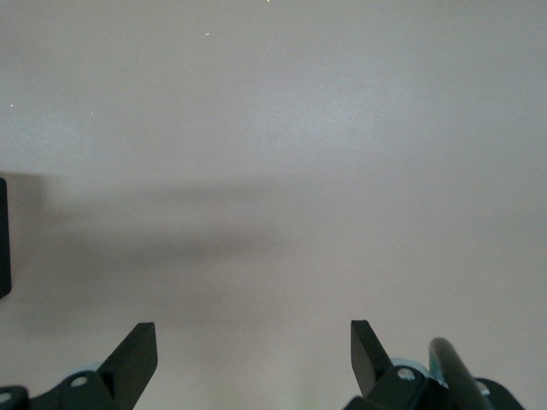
Input: Which one is closer to the lens, the spot at (110, 33) or the spot at (207, 328), in this image?
Output: The spot at (110, 33).
Input: The spot at (160, 383) and the spot at (115, 382): which of them is farther from the lens?
Output: The spot at (160, 383).
Input: Work out how far the spot at (32, 239) is from the camera's viewpoint.
Output: Approx. 61.1 cm.
Input: Please give distance of the spot at (420, 289) from the spot at (110, 33).
Output: Approx. 71.3 cm.
Input: Camera-to-spot at (210, 377) range?
Output: Approx. 65.8 cm.
Input: I'd like to know the distance between the spot at (207, 328) and the spot at (115, 382).
Output: Approx. 55.9 cm.
